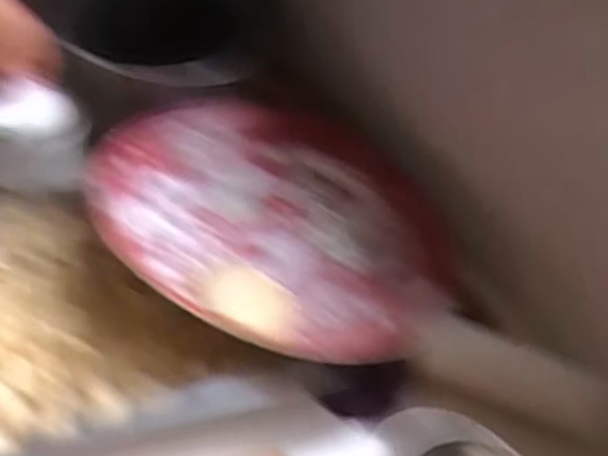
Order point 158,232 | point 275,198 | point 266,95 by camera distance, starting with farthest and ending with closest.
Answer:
point 266,95
point 275,198
point 158,232

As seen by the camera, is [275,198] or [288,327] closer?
[288,327]

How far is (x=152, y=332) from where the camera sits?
0.658 metres

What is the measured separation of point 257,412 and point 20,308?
242 mm

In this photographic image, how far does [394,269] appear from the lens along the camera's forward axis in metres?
0.737

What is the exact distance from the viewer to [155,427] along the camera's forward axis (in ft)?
1.882

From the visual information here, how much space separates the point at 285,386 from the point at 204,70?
1.210 feet

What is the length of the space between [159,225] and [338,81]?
1.002 ft

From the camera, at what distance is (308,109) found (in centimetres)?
89.9

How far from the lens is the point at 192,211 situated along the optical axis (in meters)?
0.733

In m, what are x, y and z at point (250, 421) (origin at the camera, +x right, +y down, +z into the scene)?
(-0.043, 0.154, 0.589)

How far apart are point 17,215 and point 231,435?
31.8cm

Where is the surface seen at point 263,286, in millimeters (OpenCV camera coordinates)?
(-37, 54, 677)

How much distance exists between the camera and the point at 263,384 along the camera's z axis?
610 millimetres

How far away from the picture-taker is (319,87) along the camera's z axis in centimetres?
88.5

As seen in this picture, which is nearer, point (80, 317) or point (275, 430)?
point (275, 430)

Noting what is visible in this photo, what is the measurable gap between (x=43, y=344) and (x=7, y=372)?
0.127ft

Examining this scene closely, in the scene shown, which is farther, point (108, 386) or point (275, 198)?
point (275, 198)

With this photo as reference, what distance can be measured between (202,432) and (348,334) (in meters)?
0.161

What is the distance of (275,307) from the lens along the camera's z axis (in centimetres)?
66.1

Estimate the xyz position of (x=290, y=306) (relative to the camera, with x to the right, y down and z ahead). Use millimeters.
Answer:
(-12, 70, 668)

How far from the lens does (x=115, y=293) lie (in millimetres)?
684

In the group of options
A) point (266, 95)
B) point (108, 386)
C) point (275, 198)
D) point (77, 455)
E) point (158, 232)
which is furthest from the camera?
point (266, 95)
